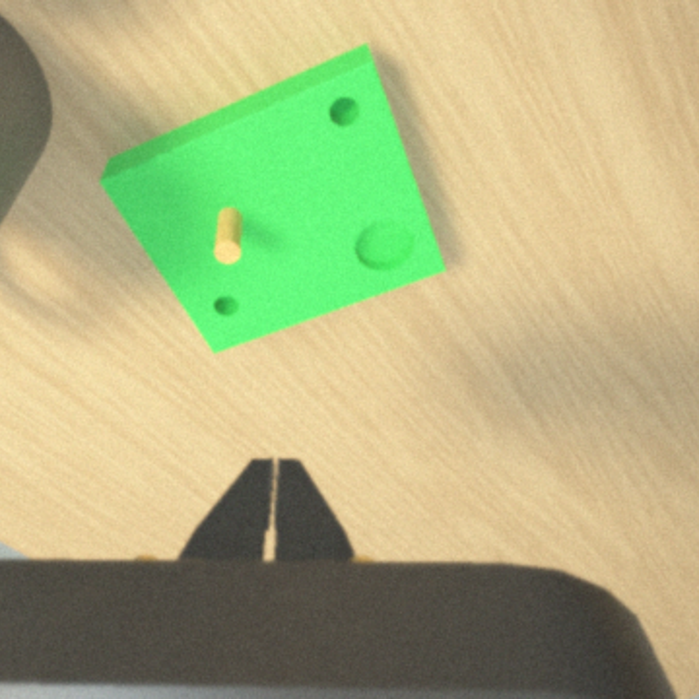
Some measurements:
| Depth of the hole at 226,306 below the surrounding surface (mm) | 11 mm |
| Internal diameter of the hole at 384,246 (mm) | 23 mm |
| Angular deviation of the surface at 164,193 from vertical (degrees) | 90 degrees |
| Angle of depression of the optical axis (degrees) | 50 degrees |
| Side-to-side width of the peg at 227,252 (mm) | 9 mm |
